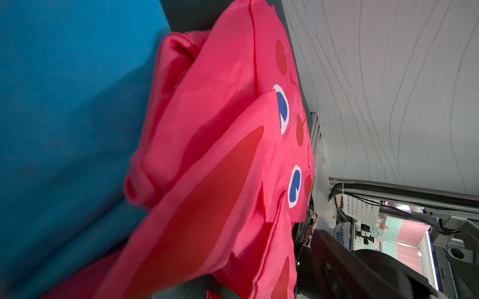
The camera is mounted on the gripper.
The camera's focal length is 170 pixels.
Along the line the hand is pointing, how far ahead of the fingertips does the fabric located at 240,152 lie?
2.9 cm
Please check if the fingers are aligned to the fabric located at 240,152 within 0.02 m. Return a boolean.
False
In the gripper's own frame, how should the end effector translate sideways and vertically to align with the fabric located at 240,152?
Right: 0.2 cm, up: 3.8 cm
